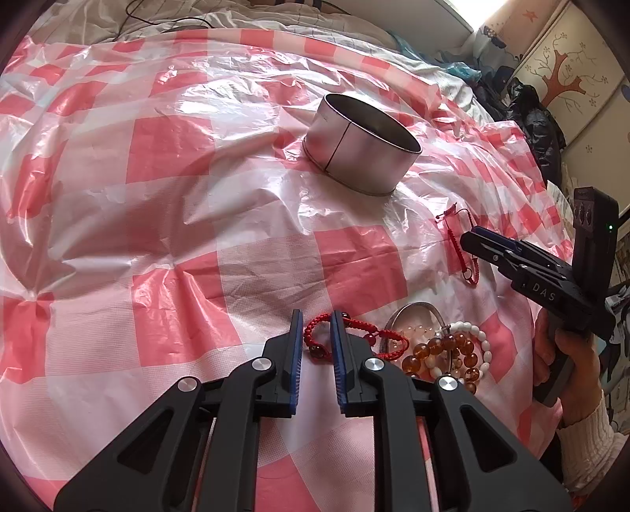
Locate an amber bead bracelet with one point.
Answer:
[438,350]

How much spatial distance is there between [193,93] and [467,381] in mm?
309

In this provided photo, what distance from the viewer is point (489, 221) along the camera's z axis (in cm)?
26.9

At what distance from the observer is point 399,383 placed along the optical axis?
2.61 inches

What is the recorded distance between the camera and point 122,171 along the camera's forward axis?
102 mm

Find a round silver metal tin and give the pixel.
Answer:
(360, 144)

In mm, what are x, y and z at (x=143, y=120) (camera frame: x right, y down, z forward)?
(-115, -93, 115)

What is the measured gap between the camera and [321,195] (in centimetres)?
16.2

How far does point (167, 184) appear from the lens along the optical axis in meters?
0.116

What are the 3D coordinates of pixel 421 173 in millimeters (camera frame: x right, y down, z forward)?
(119, -92, 237)

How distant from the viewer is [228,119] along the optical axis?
0.505 ft

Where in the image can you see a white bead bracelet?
[477, 338]

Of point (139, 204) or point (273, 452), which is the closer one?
point (273, 452)

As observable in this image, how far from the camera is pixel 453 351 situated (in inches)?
5.48

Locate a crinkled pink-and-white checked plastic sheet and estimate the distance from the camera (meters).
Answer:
(165,165), 0.117 meters

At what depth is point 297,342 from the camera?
0.094 meters

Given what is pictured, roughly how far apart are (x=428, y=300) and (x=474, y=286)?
2.91 inches

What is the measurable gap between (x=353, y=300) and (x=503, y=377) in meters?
0.165

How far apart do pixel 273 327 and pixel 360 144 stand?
136 mm

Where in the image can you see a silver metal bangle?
(417,308)

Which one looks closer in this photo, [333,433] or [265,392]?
[265,392]

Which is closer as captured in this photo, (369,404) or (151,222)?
(369,404)
